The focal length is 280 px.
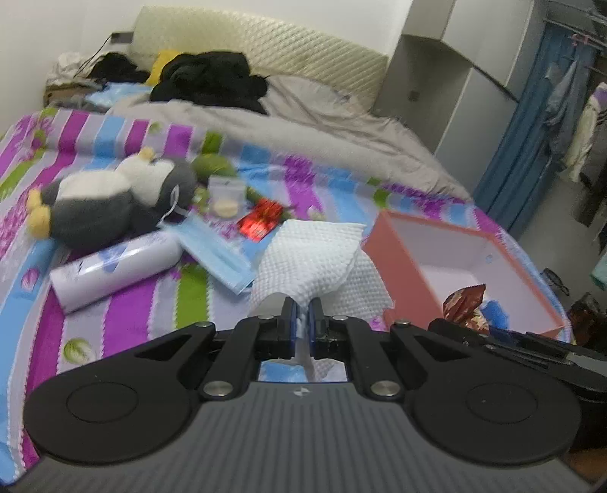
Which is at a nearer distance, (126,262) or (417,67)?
(126,262)

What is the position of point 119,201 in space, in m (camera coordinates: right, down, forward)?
(-0.282, -0.055, 0.369)

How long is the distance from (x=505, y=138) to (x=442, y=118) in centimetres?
76.6

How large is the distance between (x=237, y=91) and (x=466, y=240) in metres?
0.914

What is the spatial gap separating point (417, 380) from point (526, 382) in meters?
0.032

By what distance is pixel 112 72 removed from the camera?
1.206 m

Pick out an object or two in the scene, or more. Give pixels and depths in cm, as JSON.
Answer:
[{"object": "face mask", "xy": [213, 250], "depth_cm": 42.0}, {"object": "penguin plush", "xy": [110, 204], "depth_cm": 35.1}, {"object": "white waffle cloth", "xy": [315, 258], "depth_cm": 17.1}, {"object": "white tube", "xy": [114, 269], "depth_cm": 31.7}, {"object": "striped bedspread", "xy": [125, 315], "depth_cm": 31.2}]

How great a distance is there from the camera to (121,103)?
69.2 cm

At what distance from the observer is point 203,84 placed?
3.009ft

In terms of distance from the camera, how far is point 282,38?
5.181ft

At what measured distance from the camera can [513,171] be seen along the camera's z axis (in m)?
1.969

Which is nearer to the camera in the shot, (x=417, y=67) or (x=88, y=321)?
(x=88, y=321)

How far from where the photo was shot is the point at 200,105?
882mm

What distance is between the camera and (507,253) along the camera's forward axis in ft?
1.745

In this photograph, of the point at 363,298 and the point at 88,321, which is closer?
the point at 363,298

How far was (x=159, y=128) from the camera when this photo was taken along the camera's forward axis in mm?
617

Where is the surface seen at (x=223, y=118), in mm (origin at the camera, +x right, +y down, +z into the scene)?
(-239, -359, 783)

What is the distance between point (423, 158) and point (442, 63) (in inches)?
52.27
